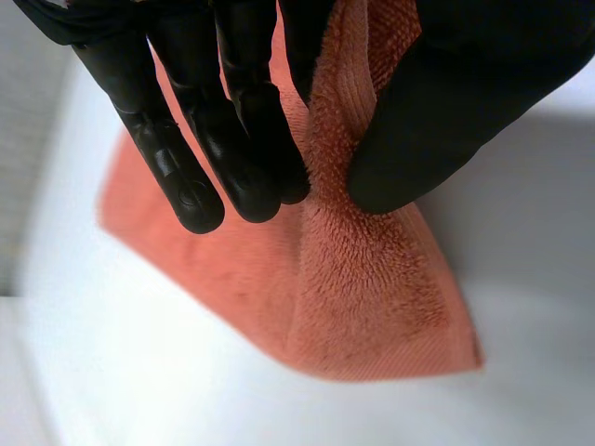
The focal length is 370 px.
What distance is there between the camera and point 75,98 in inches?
24.34

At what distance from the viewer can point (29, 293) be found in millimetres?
596

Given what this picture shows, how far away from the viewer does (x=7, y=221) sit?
2.069 ft

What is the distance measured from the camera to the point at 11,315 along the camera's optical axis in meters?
0.596

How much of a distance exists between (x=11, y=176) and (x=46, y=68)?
0.193 m

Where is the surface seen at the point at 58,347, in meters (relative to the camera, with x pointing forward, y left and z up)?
(0.462, 0.307, -0.156)

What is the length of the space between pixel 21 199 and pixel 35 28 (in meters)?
0.285

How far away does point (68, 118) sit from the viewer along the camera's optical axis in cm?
63.0

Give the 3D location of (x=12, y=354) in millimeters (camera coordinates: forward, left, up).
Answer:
(512, 405, -182)

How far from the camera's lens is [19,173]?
2.044 feet

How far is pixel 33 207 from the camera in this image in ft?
2.133

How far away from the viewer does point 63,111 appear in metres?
0.640

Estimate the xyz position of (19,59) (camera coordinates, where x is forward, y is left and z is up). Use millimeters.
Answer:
(584, 449, 270)

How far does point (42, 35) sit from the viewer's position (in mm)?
595
